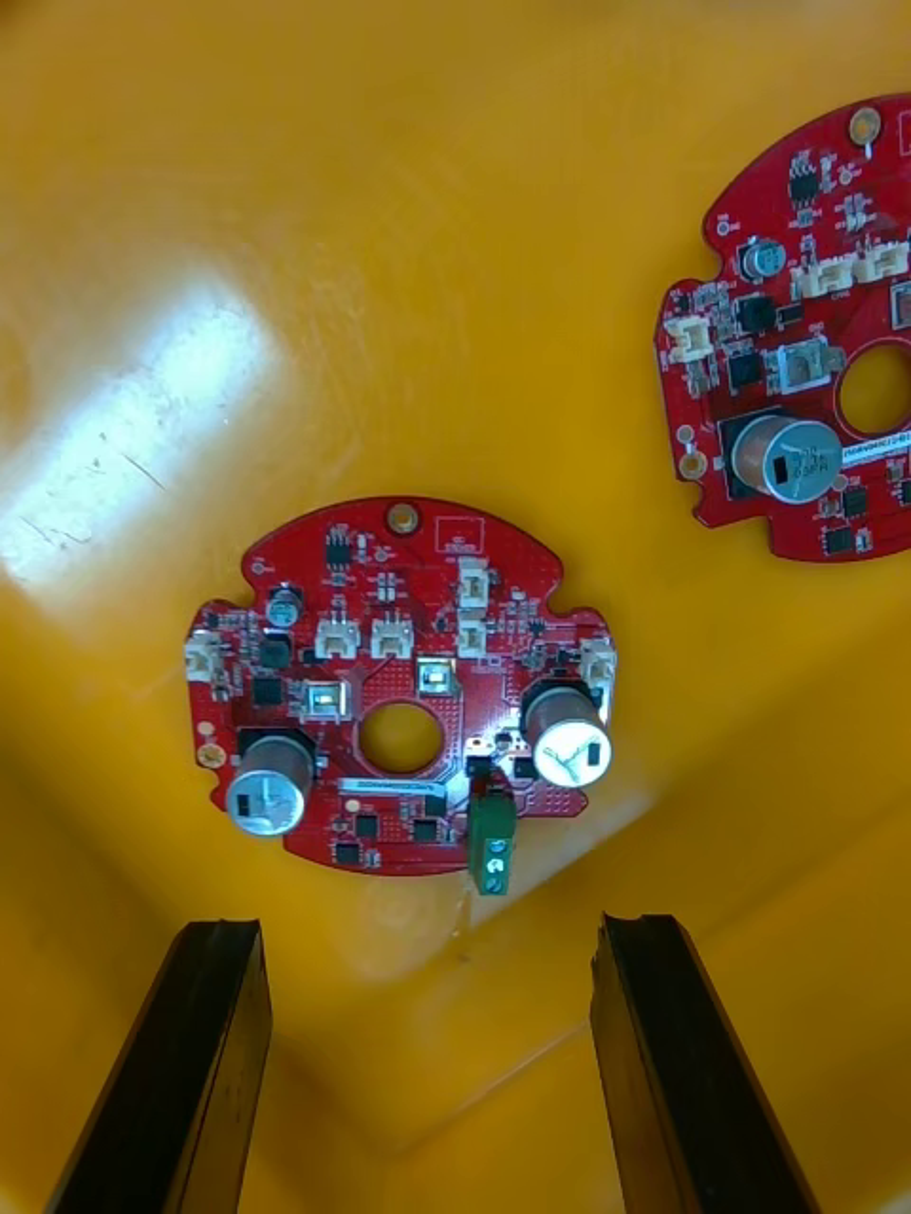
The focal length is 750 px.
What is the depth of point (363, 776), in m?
0.168
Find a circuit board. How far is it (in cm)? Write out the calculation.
Location: (815, 255)
Edge pixels: (782, 139), (782, 554)
Span in pixels = 554 - 139 = 415 px
Real span ~ 8.2 cm
Distance from the camera = focal length * real span / span in pixels = 750 * 8.2 / 415 = 14.8 cm
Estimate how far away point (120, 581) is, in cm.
16.5
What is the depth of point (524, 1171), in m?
0.174
